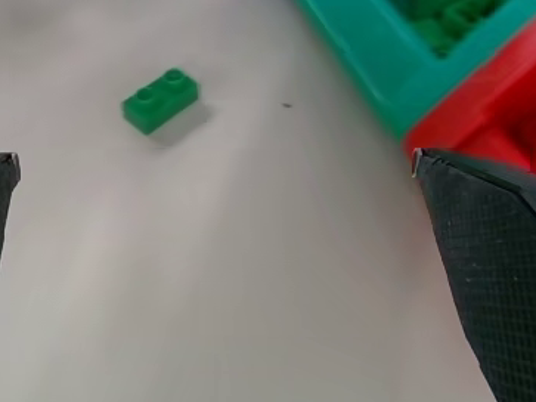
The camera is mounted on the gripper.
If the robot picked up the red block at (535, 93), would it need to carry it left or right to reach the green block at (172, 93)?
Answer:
left
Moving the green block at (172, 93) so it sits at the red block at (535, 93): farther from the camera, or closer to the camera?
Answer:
closer
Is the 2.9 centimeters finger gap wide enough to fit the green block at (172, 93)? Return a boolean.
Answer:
true
